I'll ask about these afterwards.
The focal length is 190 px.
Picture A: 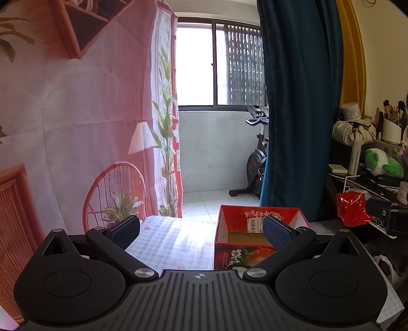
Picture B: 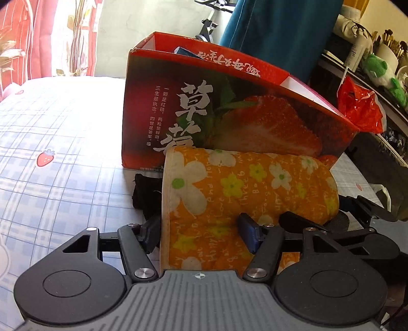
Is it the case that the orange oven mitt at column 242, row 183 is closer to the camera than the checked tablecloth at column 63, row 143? Yes.
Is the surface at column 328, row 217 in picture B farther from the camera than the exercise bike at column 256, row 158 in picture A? No.
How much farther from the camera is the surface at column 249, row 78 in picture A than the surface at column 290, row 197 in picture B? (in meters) 2.15 meters.
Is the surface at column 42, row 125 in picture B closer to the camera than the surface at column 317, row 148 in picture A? Yes.
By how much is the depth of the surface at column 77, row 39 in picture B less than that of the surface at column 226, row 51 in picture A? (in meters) 1.66 meters.
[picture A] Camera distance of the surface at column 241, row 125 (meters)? 2.34 meters.
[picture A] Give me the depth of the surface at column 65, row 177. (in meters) 0.39 meters.
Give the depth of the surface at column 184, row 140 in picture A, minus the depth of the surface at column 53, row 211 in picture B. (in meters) 2.16 meters.
